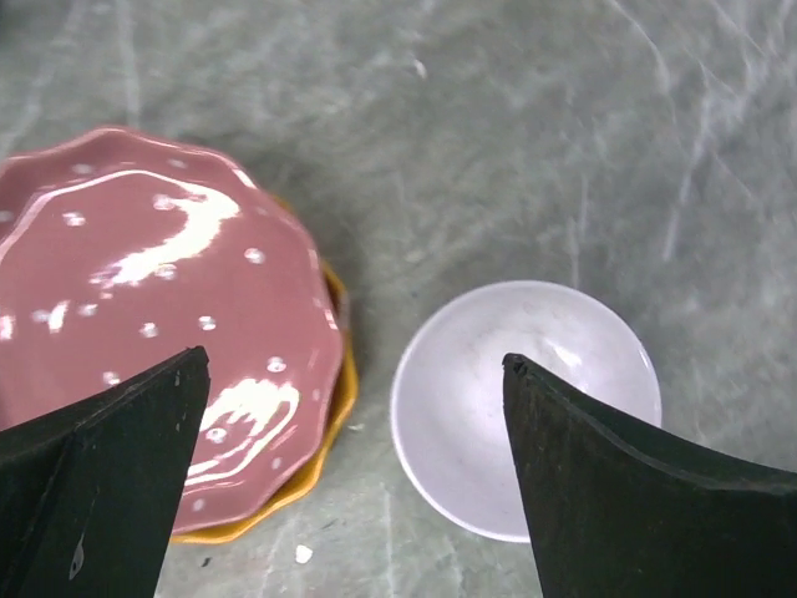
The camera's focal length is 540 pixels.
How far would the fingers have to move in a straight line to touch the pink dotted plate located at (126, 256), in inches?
About 6.3 in straight-line.
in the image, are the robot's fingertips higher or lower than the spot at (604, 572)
In the image, the robot's fingertips appear higher than the spot at (604, 572).
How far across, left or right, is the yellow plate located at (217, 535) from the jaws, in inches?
About 2.8 in left.
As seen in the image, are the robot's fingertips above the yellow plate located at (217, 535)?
Yes.
